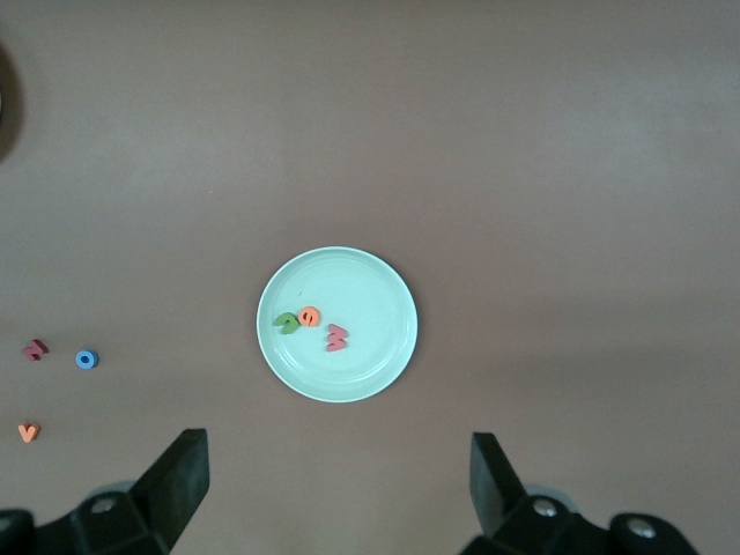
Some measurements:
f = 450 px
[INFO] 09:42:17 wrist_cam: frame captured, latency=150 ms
Query: depth from camera for the green plate near (x=371, y=278)
Result: 56.0 cm
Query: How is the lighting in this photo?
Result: The lighting is soft and a little dim, with a faint glare on the surface toward the upper right.
Query: Based on this photo, what's the distance between the green plate near (x=371, y=278) and the point at (x=297, y=237)?
Result: 10.5 cm
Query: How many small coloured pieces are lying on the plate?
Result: Three pieces
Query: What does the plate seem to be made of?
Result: Probably plastic
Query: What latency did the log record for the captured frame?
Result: The log recorded a latency of 150 ms.
